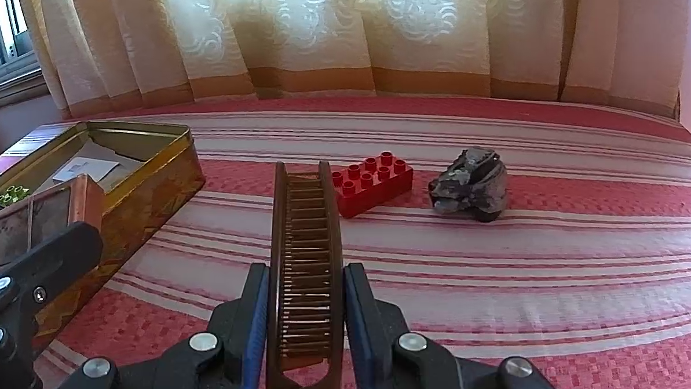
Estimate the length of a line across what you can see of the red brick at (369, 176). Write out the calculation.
Actual span ≈ 3.7 cm
Opposite edges: (364, 160), (380, 205)
Span in pixels = √((380 − 364)² + (205 − 160)²) = 48 px
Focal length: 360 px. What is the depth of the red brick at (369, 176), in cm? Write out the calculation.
Distance = focal length × actual span ÷ span in pixels = 360 × 3.7 ÷ 48 = 27.8 cm
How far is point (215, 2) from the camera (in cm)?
39.7
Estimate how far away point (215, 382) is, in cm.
7.0
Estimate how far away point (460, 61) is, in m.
0.389
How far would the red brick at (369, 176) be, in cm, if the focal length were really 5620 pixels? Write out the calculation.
Distance = focal length × actual span ÷ span in pixels = 5620 × 3.7 ÷ 48 = 433.2 cm
